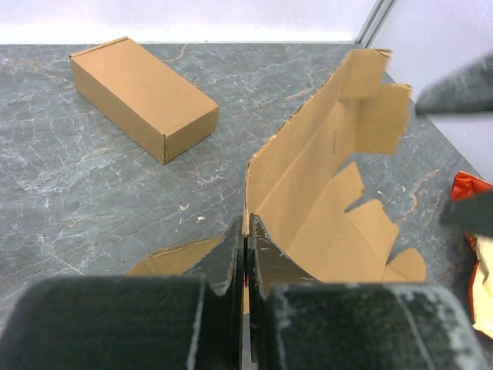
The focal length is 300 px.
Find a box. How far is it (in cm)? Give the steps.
Position in the image: (162, 111)
Edges: (87, 49), (198, 141)
Size in the image = √((198 - 87)² + (141 - 49)²) = 144 px
Actual size ≈ 18.9 cm
Depth = focal length × actual size / size in the image = 300 × 18.9 / 144 = 39.4 cm
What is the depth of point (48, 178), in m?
0.337
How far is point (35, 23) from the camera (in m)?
0.459
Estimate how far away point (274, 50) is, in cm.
60.3
